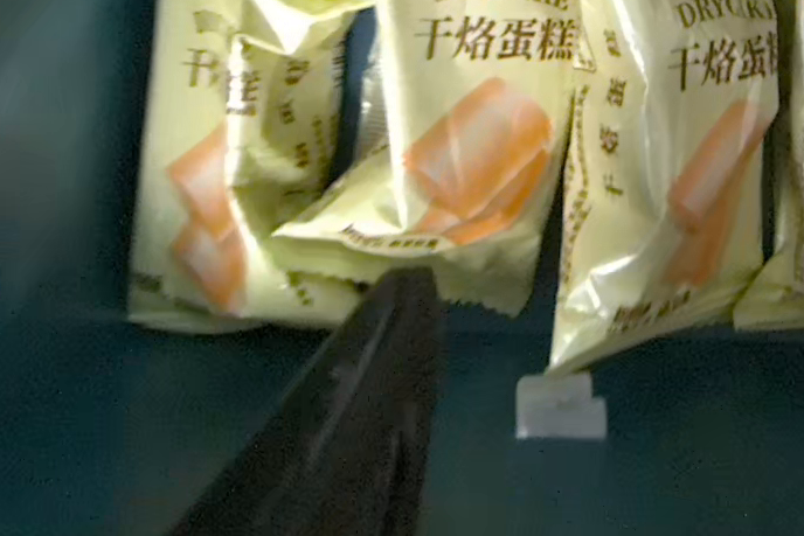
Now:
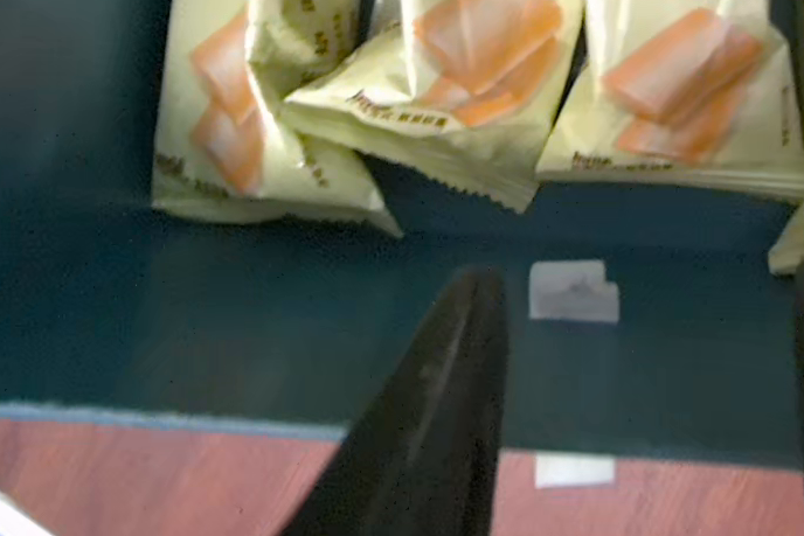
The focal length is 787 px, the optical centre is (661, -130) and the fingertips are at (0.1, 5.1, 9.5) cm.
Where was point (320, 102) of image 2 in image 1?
[310, 234]
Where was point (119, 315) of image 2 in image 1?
[103, 448]
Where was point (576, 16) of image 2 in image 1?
[563, 126]
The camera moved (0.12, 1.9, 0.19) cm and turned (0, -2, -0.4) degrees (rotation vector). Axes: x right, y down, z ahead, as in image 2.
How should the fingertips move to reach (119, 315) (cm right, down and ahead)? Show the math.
Same point in image 1: (103, 448)
Lens distortion: small
With the camera's turn undone = (103, 448) rotated by (0, 2, 0.4) degrees = (139, 431)
Shift in y = 431 − 315 = 116 px
Pixels from centre = 431 − (-130) = 561 px
Depth = (focal length × move down − pixels from centre × move ahead) / shift = (787 × 1.9 − 561 × 0.19) / 116 = (1495.3 − 106.59) / 116 = 1388.71 / 116 = 12.0 cm
Right of the camera ≈ -8.3 cm
Down from the camera ≈ 6.4 cm
Offset = (right, down, depth) − fingertips = (-8.3, 6.4, 12.0) − (0.1, 5.1, 9.5) = (-8.4, 1.3, 2.5) cm
Between the fingers? no
